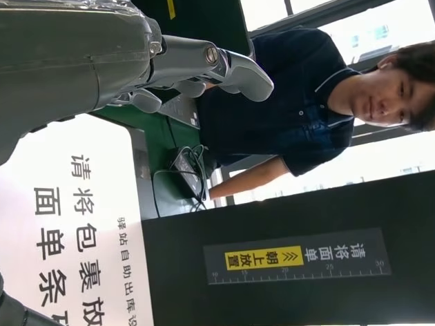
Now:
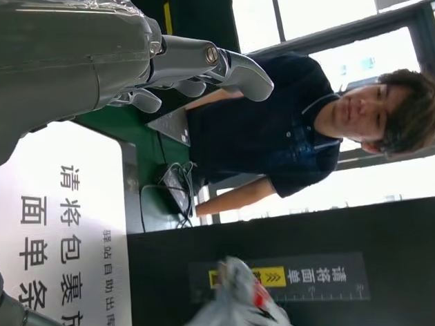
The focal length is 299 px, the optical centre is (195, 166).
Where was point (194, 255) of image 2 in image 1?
[209, 237]
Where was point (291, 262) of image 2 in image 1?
[308, 241]
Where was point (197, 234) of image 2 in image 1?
[211, 217]
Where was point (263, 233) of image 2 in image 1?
[278, 212]
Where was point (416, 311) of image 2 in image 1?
out of view
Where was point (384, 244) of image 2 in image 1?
[405, 218]
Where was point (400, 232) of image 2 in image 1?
[422, 205]
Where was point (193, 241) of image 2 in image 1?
[208, 224]
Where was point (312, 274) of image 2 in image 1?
[330, 252]
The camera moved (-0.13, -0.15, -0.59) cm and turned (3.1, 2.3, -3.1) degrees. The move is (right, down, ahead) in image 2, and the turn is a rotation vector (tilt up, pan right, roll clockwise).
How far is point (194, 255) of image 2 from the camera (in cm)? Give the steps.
Match in image 1: (209, 237)
Lens distortion: small
Without the rotation = (209, 237) rotated by (-3.1, -2.3, 3.1) degrees = (193, 255)
Parallax in x = 193 − 194 = -1 px, too small to triangulate
Depth ≈ 39.9 cm
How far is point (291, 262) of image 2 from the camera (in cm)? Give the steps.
Match in image 1: (308, 241)
Lens distortion: small
Without the rotation = (308, 241) rotated by (-3.1, -2.3, 3.1) degrees = (291, 263)
Parallax in y = 263 − 262 = 1 px, too small to triangulate
Depth ≈ 35.2 cm
